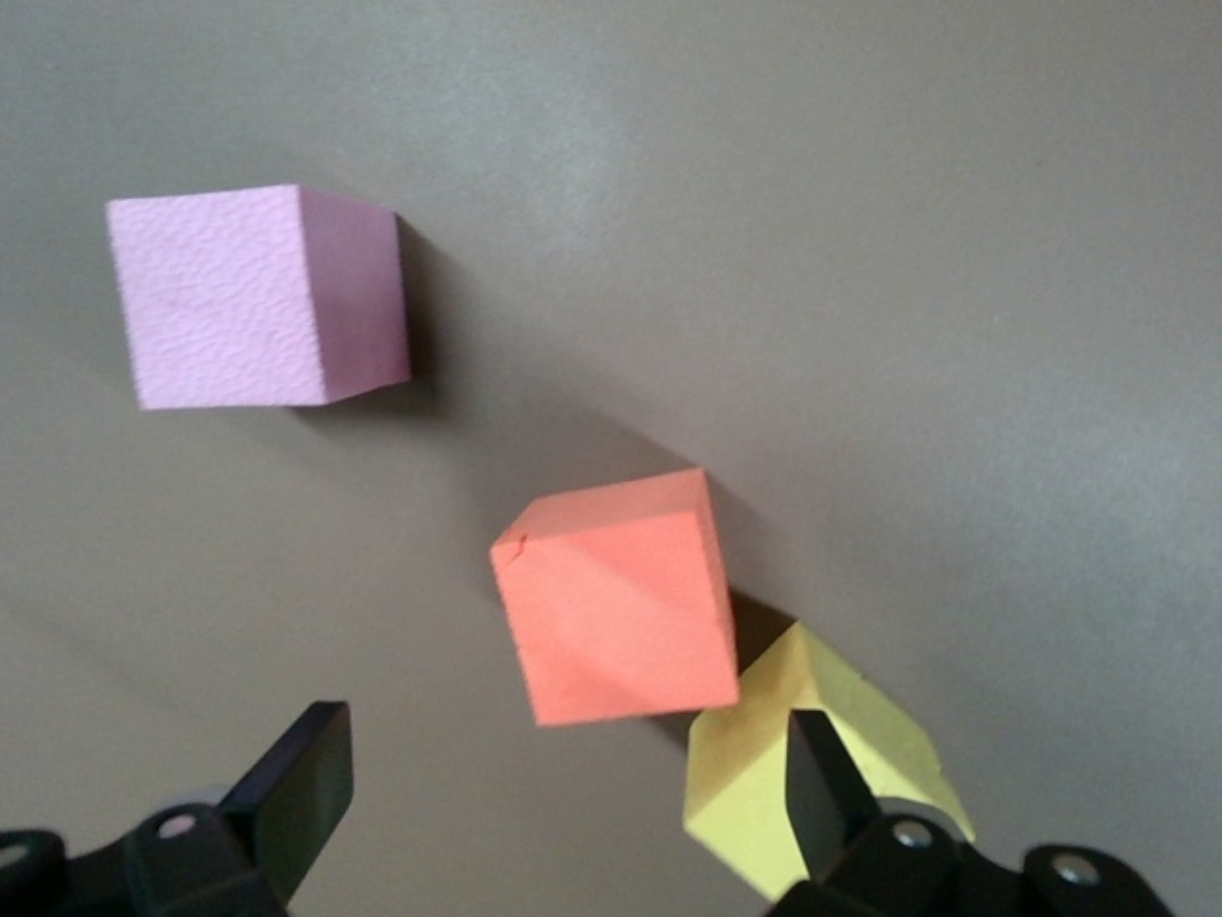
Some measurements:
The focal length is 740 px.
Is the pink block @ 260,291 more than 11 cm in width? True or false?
False
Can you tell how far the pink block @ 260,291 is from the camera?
20.7 cm
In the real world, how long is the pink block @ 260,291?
8.3 cm
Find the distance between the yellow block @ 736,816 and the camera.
22.4 cm
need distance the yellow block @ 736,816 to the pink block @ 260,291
20.8 cm
